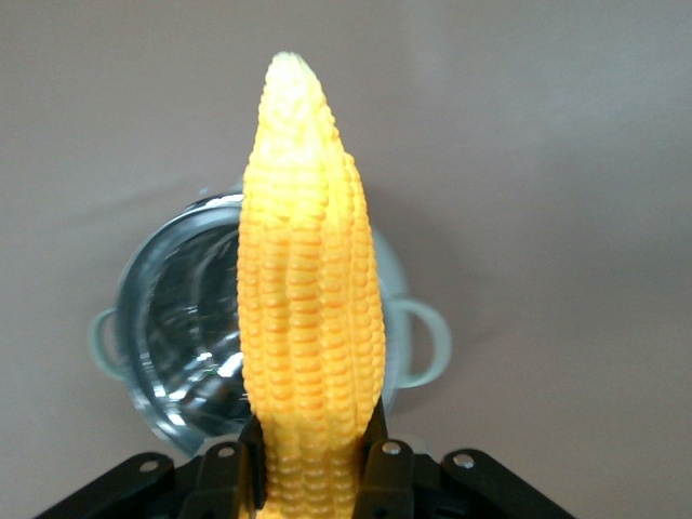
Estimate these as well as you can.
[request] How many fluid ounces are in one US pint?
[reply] 16 fluid ounces
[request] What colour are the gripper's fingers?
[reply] Black
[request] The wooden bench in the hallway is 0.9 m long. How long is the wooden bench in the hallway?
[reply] The wooden bench in the hallway is 0.9 m long.
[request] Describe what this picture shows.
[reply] A gripper holds an ear of yellow corn above a shiny metal pot with pale handles on a plain greyish surface.
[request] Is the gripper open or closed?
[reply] Closed around an object
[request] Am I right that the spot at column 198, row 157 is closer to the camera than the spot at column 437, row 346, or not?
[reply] No
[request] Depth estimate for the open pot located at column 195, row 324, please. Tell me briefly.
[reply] Estimated at 16.4 inches.
